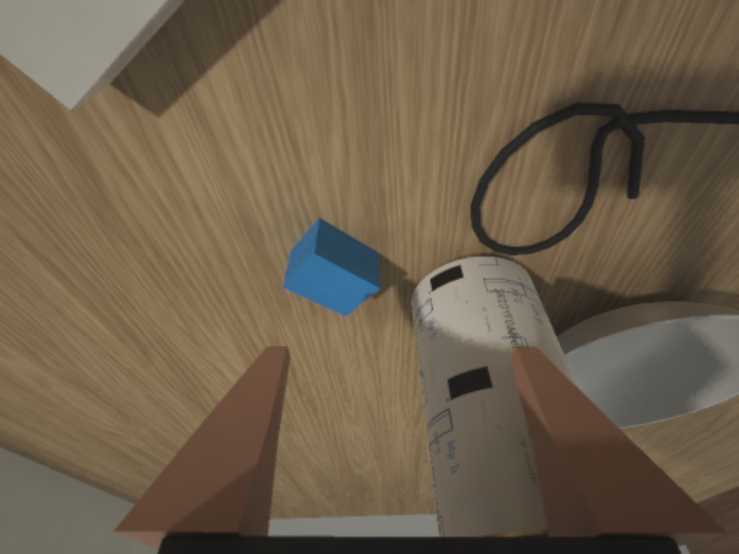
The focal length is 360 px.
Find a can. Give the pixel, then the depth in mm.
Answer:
[481, 394], 134 mm

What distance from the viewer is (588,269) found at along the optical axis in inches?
7.63

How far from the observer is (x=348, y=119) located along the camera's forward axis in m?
0.135

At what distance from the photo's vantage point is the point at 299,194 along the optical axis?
0.158 meters

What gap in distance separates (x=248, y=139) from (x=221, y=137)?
0.034 ft

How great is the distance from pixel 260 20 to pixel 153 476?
0.534m

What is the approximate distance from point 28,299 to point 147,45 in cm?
17.6

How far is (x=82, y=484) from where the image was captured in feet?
1.542

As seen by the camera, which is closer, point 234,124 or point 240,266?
point 234,124

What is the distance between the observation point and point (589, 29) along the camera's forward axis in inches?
4.52

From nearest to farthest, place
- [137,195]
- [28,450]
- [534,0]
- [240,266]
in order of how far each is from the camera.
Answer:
[534,0], [137,195], [240,266], [28,450]

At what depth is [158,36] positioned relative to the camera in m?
0.115

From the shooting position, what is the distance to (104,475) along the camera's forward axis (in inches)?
17.70

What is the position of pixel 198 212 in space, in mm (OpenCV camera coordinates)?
(-78, -29, 164)

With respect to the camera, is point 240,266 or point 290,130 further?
point 240,266

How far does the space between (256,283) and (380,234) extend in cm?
7.6

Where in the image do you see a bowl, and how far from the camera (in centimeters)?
(656, 359), 25.2 centimeters

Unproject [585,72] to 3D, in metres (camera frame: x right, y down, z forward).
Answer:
(0.074, -0.070, 0.124)

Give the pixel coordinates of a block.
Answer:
[332, 269]

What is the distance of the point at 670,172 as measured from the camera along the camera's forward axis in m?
0.152
